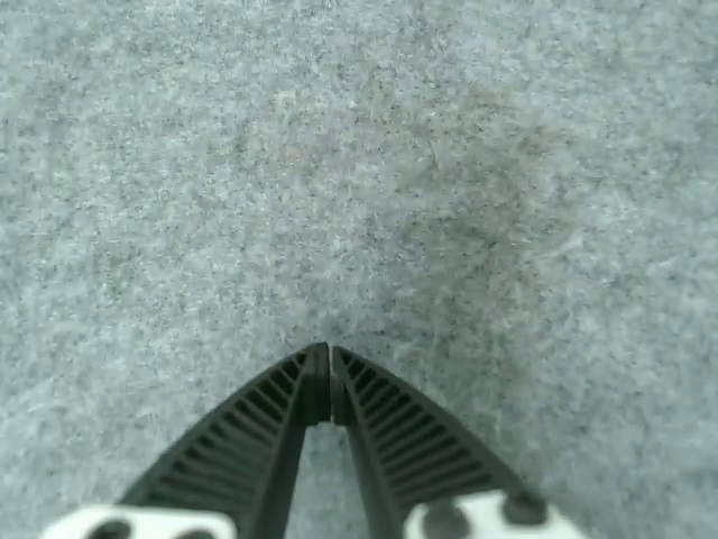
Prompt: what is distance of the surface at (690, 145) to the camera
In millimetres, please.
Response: Approximately 183 millimetres

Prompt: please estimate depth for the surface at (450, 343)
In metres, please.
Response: Approximately 0.158 metres

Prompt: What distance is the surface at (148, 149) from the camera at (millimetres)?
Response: Approximately 171 millimetres

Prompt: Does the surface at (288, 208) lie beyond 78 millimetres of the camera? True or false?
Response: True

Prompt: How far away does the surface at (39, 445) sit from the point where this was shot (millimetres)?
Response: Approximately 143 millimetres

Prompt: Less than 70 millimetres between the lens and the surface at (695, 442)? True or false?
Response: False

